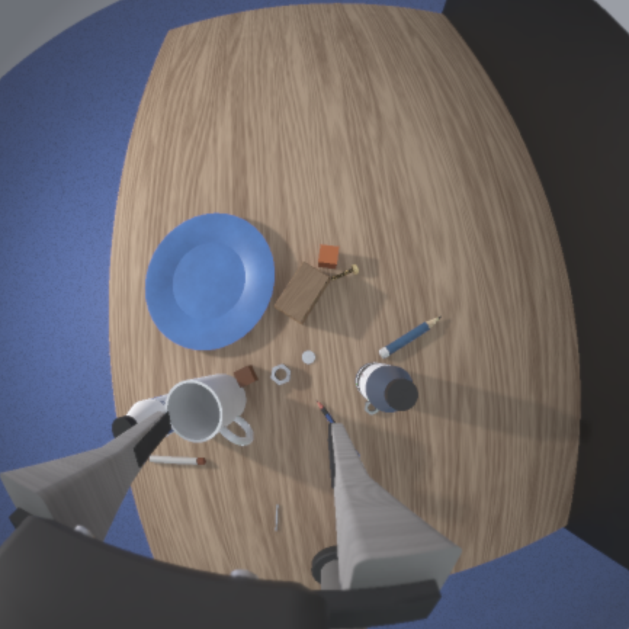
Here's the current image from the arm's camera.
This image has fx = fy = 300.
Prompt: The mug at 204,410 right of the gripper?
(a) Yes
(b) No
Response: (b) No

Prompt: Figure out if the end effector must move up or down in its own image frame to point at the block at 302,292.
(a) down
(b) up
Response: (b) up

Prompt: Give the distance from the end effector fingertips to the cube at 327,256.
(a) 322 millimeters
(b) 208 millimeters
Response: (a) 322 millimeters

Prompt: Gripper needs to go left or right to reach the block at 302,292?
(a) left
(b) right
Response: (b) right

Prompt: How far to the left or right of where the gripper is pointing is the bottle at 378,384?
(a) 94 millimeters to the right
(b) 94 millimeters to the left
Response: (a) 94 millimeters to the right

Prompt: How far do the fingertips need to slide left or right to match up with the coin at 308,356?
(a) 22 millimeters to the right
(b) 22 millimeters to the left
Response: (a) 22 millimeters to the right

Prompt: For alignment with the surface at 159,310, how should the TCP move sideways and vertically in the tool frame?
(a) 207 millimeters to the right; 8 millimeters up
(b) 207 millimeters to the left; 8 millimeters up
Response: (b) 207 millimeters to the left; 8 millimeters up

